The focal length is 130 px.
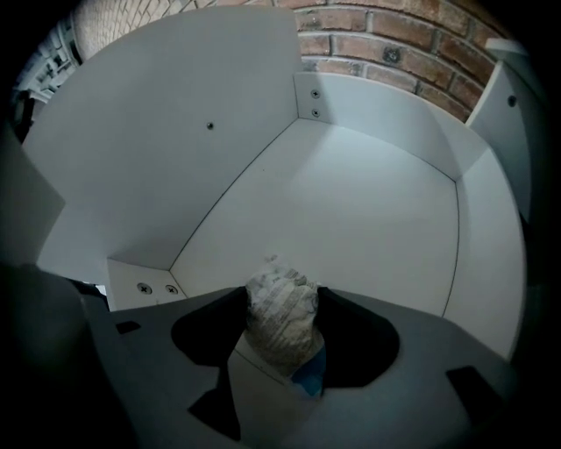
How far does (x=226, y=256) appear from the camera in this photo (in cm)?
12.9

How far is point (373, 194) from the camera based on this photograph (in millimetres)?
133

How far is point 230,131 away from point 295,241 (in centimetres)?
14.5

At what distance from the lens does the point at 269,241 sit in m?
0.129

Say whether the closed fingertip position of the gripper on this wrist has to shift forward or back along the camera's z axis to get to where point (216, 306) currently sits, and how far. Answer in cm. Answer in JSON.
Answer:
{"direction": "back", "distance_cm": 4.8}

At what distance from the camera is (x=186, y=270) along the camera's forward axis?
0.130 meters

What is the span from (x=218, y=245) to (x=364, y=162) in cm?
20.5

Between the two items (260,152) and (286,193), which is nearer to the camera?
(286,193)

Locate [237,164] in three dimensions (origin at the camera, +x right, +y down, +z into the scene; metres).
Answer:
(-0.059, -0.081, 0.166)

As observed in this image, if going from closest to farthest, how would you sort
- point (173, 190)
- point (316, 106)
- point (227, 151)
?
point (173, 190)
point (227, 151)
point (316, 106)

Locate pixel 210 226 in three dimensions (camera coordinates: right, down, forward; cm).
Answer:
(-8.2, 0.3, 14.5)

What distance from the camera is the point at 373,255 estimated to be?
110 mm

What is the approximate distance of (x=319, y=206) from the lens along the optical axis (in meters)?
0.136

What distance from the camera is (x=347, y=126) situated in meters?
0.168

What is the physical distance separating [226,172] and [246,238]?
92 mm

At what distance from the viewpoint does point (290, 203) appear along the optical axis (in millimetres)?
142

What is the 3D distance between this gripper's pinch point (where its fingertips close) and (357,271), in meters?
0.077

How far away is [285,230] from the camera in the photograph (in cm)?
13.1

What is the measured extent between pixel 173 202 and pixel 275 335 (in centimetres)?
15.2

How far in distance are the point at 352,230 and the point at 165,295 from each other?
0.636 ft

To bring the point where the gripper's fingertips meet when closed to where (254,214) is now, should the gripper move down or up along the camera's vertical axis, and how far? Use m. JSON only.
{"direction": "up", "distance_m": 0.064}

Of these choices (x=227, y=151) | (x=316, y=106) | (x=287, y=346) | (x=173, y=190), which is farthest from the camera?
(x=316, y=106)

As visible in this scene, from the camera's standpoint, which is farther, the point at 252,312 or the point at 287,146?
the point at 287,146

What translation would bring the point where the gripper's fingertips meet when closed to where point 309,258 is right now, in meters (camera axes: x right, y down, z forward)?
(0.034, -0.022, 0.011)

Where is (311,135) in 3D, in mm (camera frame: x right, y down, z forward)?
(47, -134, 176)

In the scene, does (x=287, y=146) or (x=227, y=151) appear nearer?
(x=227, y=151)

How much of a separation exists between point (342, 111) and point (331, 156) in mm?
84
